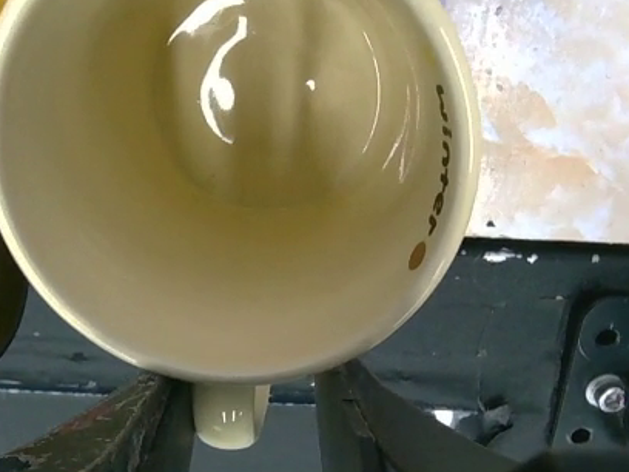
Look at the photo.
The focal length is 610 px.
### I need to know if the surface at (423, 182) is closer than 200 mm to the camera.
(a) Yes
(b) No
a

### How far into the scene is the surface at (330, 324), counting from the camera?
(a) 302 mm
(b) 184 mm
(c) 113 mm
c

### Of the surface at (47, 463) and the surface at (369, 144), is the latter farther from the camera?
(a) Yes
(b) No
a

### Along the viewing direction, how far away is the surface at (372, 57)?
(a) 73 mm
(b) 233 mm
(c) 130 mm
c

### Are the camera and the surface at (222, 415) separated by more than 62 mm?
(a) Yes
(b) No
a

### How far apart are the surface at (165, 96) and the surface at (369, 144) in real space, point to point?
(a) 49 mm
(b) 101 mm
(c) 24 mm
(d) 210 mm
a

